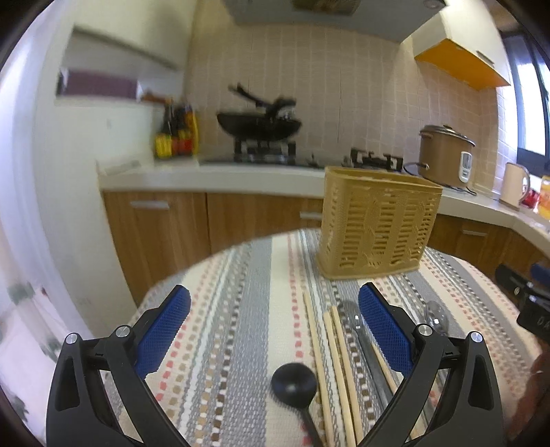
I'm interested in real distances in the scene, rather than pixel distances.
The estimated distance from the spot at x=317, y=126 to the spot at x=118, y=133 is 86.1 centimeters.
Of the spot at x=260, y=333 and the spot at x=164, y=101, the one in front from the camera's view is the spot at x=260, y=333.
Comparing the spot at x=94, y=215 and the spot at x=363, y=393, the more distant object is the spot at x=94, y=215.
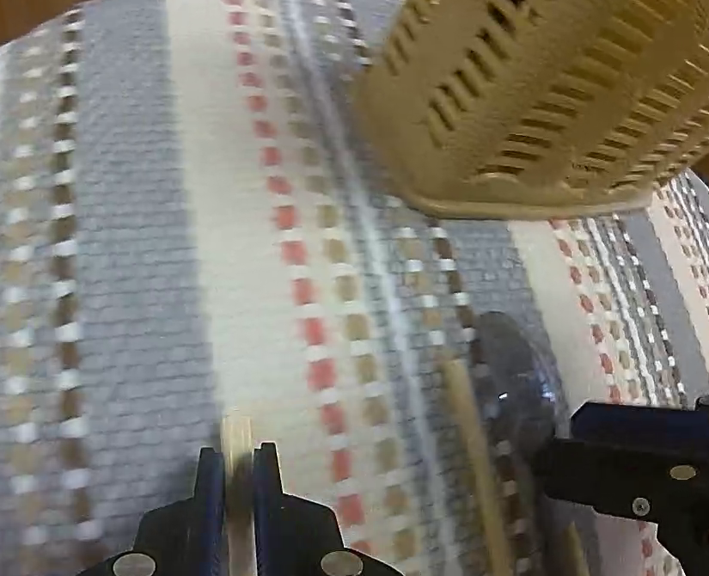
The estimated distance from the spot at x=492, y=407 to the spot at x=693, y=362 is 15.2 centimeters.
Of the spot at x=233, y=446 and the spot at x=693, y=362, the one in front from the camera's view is the spot at x=233, y=446.
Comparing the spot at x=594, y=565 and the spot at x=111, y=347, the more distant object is the spot at x=594, y=565.
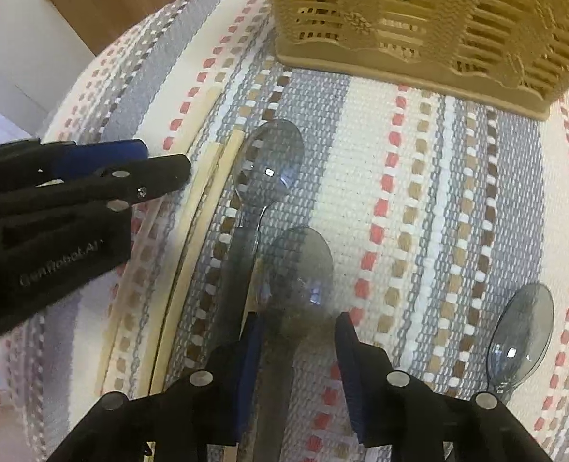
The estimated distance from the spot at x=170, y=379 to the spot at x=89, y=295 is 7.4 centimeters.
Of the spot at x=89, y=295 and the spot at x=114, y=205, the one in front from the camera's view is the spot at x=114, y=205.
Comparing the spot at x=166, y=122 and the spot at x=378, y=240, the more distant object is the spot at x=166, y=122.
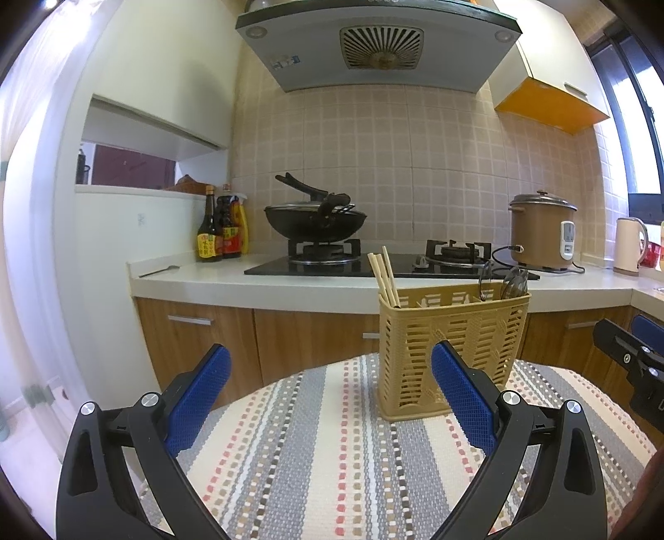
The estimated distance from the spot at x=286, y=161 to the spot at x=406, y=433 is 106.7 centimeters.
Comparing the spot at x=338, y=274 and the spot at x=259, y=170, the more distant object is the spot at x=259, y=170.
